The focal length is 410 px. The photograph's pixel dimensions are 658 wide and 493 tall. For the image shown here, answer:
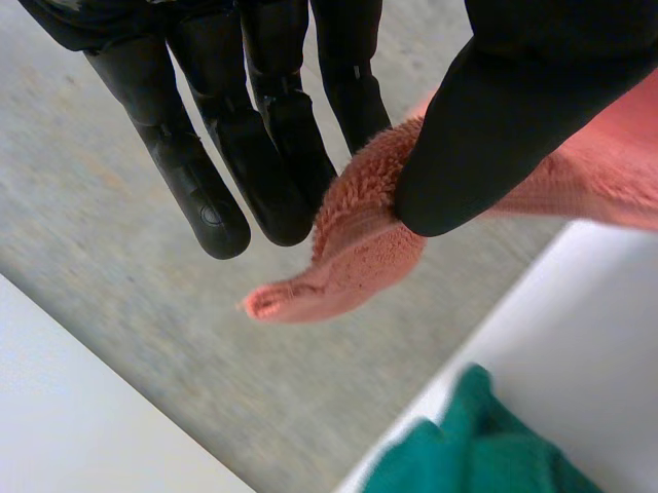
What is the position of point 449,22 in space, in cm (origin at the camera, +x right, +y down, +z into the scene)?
(19.1, -36.4, 63.9)

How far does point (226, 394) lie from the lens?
2.095 ft

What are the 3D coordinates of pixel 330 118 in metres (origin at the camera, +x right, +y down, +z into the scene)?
(0.001, -0.208, 0.636)

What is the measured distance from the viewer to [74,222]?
2.050ft

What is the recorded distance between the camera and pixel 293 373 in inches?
25.24

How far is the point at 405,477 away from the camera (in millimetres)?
356

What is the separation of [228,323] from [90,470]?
252 millimetres

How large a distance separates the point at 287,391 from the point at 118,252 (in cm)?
34.5

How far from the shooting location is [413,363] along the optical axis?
64.7 cm

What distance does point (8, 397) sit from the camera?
0.497 m

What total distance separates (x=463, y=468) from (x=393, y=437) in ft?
0.993

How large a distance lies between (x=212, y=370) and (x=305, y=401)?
156 millimetres

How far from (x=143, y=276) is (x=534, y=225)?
0.628 metres

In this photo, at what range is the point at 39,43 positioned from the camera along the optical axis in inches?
24.28

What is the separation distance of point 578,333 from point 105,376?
25.48 inches

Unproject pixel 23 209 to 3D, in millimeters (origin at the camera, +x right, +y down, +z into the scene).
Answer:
(-477, -64, 622)

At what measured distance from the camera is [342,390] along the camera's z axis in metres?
0.644

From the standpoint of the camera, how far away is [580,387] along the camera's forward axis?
378 millimetres
